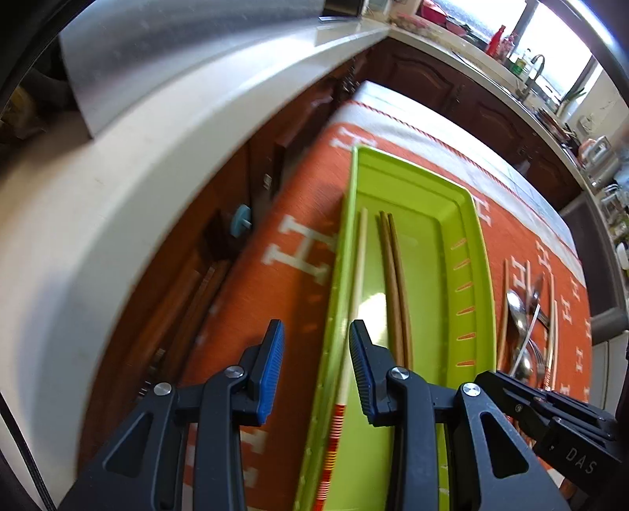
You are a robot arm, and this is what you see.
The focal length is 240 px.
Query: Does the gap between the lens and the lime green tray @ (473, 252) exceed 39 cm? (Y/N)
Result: N
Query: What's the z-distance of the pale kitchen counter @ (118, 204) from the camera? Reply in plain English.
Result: The depth of the pale kitchen counter @ (118, 204) is 6.1 cm.
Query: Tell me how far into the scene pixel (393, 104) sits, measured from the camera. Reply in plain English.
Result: Seen from the camera, pixel (393, 104) lies at a depth of 32.2 cm.
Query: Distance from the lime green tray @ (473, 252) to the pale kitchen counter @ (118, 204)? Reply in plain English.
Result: From the pale kitchen counter @ (118, 204) to the lime green tray @ (473, 252) it is 22.5 cm.
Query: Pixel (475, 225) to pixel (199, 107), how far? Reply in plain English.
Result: The direct distance between pixel (475, 225) and pixel (199, 107) works out to 21.1 cm.
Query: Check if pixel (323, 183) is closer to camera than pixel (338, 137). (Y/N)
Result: Y
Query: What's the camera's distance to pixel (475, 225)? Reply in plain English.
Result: From the lens, pixel (475, 225) is about 17.0 cm away.
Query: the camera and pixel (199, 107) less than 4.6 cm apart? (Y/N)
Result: N
